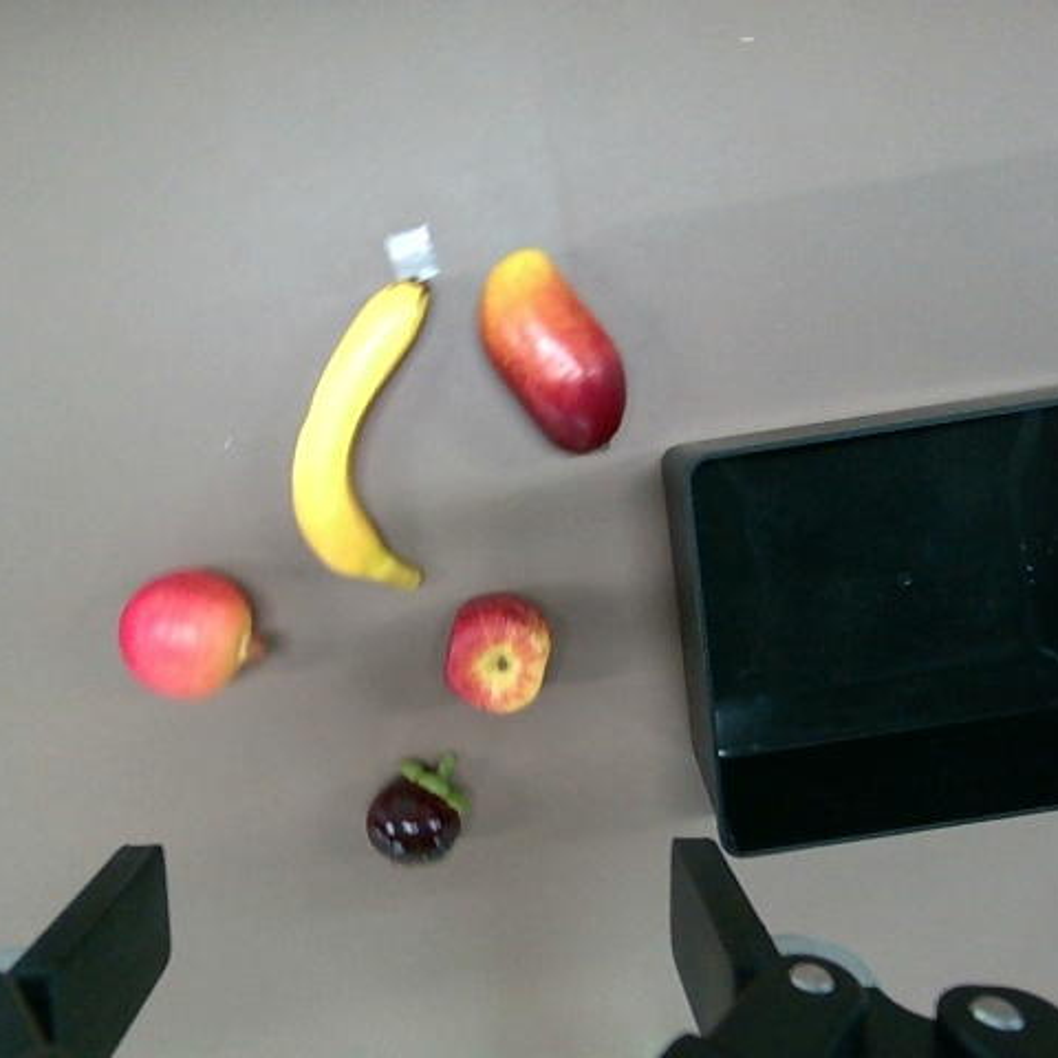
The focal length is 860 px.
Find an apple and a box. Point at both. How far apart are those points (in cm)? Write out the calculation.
Apple: pixel (499, 655), depth ≈ 50.4 cm
Box: pixel (913, 783), depth ≈ 52.8 cm
Gap across the image ≈ 27.2 cm
Depth gap = 52.8 - 50.4 = 2.4 cm
Total distance = √(gap across the image² + depth gap²) = √(27.2² + 2.4²) = 27.3 cm
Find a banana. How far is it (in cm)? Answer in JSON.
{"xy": [342, 444], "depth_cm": 50.2}
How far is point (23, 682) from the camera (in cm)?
56.9
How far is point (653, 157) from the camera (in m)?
0.498
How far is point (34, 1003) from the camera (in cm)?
10.9
